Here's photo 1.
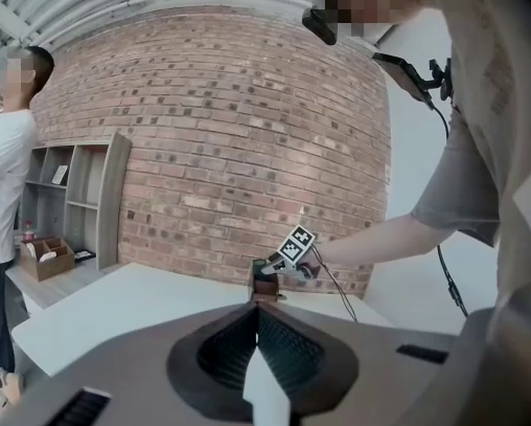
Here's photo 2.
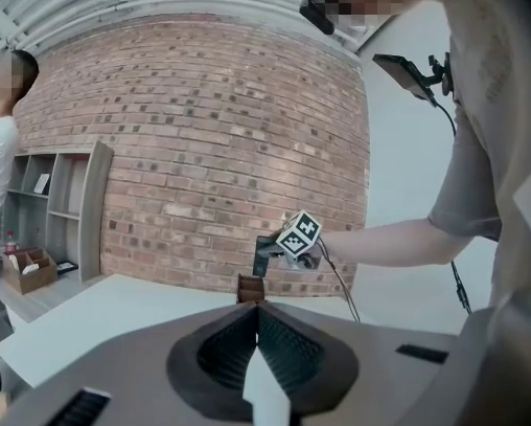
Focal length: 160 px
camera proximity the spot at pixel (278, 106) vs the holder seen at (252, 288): The holder seen at (252, 288)
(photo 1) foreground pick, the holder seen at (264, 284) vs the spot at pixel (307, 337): The spot at pixel (307, 337)
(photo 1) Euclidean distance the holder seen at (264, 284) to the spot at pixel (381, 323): 55.1 cm
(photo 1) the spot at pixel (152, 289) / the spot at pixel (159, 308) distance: 11.9 cm
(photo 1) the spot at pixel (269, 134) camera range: 69.9 cm
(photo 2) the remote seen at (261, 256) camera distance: 47.3 cm
